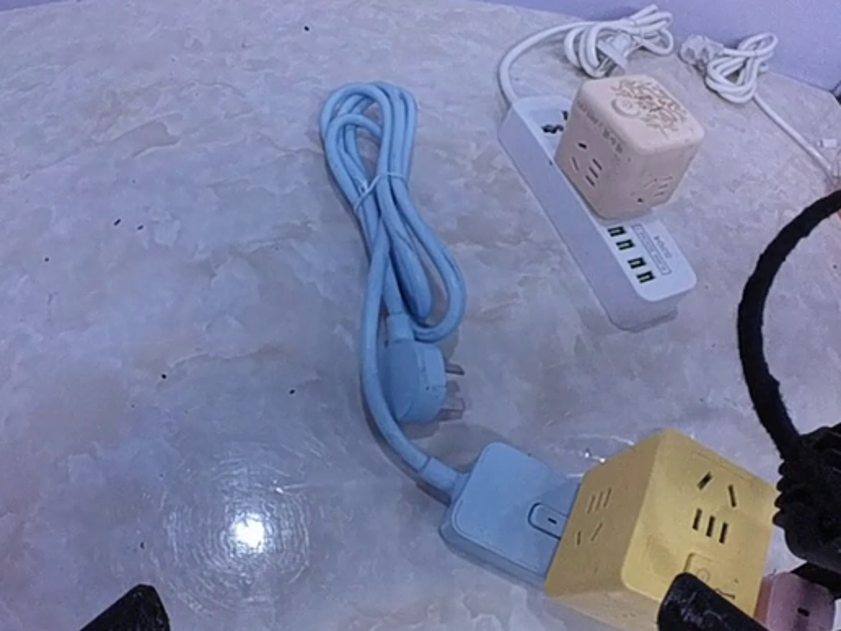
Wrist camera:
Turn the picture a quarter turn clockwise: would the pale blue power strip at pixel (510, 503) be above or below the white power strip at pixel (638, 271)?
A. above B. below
A. above
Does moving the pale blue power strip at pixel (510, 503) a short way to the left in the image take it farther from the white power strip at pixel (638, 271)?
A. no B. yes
B. yes
